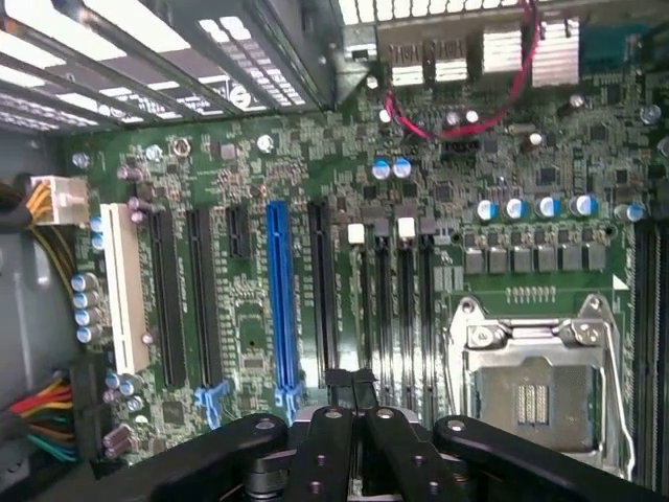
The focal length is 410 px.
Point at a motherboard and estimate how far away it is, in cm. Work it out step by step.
Location: (289, 248)
Edges: (81, 273), (633, 273)
Apparent size = 633 - 81 = 552 px
True size ≈ 27.4 cm
Depth = focal length · true size / apparent size = 410 · 27.4 / 552 = 20.4 cm
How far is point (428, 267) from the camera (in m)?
0.193
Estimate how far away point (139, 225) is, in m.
0.213
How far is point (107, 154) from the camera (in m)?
0.214
